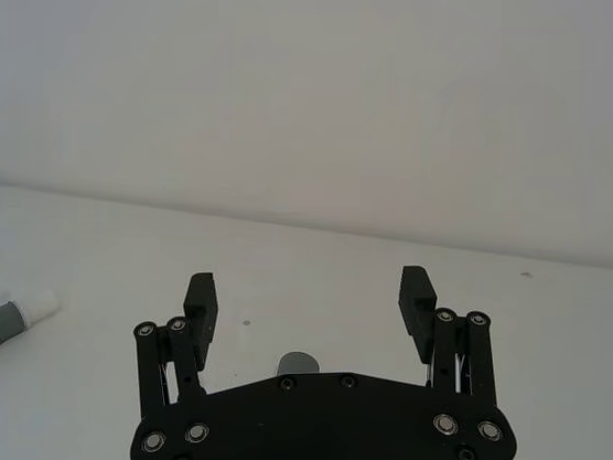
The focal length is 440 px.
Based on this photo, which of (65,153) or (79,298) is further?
(65,153)

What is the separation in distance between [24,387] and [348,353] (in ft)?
0.69

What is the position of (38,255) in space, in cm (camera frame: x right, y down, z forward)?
(-24.9, 2.3, 39.1)

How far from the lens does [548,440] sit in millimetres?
229

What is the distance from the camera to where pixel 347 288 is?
34.2 cm

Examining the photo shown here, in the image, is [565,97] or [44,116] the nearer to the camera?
[565,97]

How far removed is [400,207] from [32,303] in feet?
1.04

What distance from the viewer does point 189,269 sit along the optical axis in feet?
1.23

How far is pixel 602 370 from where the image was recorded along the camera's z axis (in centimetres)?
27.1

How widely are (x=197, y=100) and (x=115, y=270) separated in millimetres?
174

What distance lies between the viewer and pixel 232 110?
40.0 cm

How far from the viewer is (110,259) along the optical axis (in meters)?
0.39

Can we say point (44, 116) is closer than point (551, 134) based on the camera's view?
No

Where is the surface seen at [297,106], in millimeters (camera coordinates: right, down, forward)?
(-8, -109, 380)

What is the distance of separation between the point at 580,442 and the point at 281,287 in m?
0.21

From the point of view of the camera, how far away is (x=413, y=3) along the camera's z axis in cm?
31.5

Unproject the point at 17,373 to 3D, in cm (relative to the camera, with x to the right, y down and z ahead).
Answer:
(-19.3, 9.6, 28.0)

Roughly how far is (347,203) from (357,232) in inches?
1.21

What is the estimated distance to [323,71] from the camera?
35.7 cm

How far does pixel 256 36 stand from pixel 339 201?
0.16 meters

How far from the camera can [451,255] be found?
1.258ft
